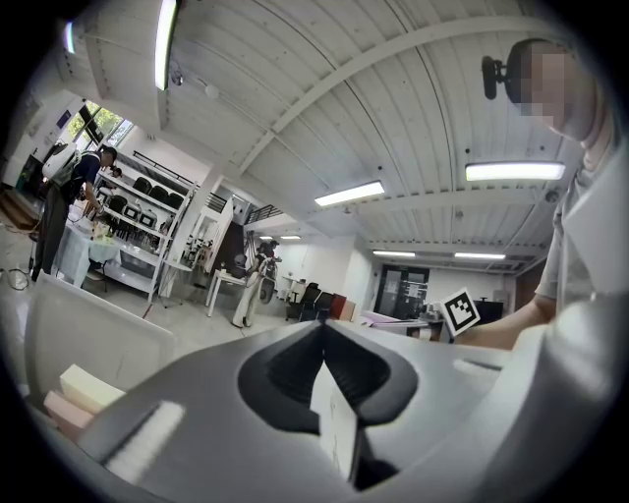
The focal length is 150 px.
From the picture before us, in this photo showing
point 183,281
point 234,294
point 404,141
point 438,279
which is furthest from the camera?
point 438,279

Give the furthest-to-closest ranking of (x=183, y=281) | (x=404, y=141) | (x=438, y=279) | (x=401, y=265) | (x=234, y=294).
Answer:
(x=401, y=265) > (x=438, y=279) > (x=234, y=294) > (x=183, y=281) > (x=404, y=141)

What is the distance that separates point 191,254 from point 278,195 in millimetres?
4870

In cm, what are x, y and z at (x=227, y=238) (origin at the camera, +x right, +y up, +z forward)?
(-464.8, 53.4, 697.0)

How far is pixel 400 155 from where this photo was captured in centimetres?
157.1

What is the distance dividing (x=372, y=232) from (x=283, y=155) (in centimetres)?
294.1

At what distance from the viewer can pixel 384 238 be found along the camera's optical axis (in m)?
4.030

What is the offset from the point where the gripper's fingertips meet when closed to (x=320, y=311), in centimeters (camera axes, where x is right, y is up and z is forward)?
(7.3, -135.7, 301.5)

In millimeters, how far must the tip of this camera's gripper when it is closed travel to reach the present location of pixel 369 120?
1977

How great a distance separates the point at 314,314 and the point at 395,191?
305.7 centimetres

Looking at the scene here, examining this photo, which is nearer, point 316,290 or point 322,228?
point 316,290

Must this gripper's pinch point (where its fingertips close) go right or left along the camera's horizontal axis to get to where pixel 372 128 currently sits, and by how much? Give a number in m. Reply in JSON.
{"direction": "right", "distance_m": 0.632}

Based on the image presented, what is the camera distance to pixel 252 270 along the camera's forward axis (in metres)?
2.497

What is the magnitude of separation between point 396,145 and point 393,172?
45.2 centimetres

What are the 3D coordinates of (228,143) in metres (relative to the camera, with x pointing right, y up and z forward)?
(-1.610, 1.904, 2.112)

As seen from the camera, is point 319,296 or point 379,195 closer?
point 379,195

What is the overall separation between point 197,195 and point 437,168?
156.17 inches

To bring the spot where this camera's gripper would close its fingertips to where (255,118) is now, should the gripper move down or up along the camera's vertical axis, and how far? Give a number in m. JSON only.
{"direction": "up", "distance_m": 1.868}

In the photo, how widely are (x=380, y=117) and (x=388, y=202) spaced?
1.495m

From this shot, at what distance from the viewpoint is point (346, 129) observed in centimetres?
148.9

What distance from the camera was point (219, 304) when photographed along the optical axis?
2784 millimetres

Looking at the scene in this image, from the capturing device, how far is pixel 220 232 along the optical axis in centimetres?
455.1

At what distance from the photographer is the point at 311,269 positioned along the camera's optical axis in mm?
4778

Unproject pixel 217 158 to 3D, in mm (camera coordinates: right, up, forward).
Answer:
(-2033, 1841, 2409)

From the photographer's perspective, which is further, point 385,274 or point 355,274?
point 385,274

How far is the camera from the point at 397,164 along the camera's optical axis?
67.66 inches

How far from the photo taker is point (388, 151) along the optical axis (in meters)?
1.590
